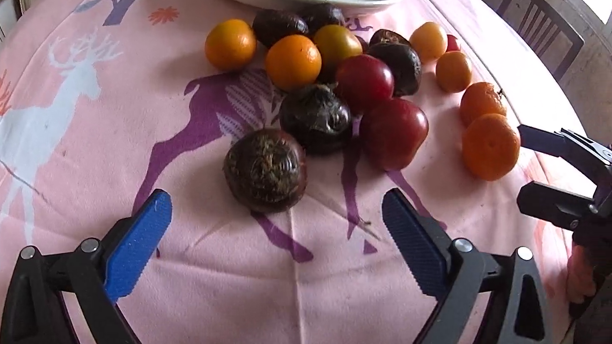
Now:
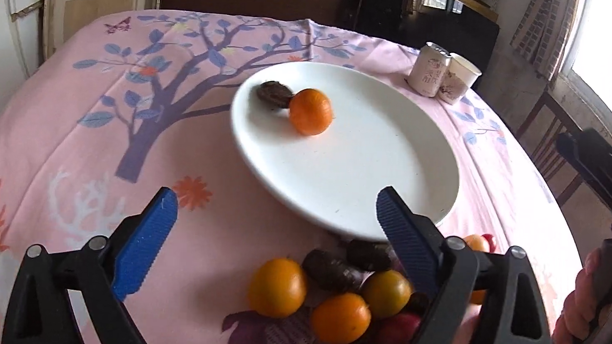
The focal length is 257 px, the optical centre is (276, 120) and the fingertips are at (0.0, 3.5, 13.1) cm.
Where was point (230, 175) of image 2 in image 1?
[195, 1]
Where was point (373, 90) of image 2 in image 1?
out of view
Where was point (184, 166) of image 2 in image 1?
[157, 5]
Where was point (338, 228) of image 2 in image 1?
out of view
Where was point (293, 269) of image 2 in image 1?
[243, 26]
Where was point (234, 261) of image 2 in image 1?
[197, 46]
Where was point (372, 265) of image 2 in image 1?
[317, 20]
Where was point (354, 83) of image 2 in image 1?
out of view
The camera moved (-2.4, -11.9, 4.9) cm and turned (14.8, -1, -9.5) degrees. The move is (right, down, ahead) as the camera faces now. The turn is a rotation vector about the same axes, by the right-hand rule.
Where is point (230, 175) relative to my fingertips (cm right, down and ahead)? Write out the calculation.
Match in image 1: (195, 1)
Lens distortion: too large to triangulate
Estimated depth ≈ 21.6 cm
Right of the camera ≈ -4.0 cm
Down from the camera ≈ 4.7 cm
From the fingertips = (right, down, depth) − fingertips = (-4.0, 4.7, 21.6) − (0.0, 3.5, 13.1) = (-4.0, 1.2, 8.5) cm
Is that point where the fingertips would close? no
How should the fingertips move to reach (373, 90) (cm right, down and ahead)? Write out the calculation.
Match in image 1: out of view, so can't triangulate
Estimated depth ≈ 33.9 cm
Right of the camera ≈ 13.6 cm
Down from the camera ≈ -4.2 cm
From the fingertips = (right, down, depth) − fingertips = (13.6, -4.2, 33.9) − (0.0, 3.5, 13.1) = (13.6, -7.7, 20.8) cm
Is that point where the fingertips would close? no
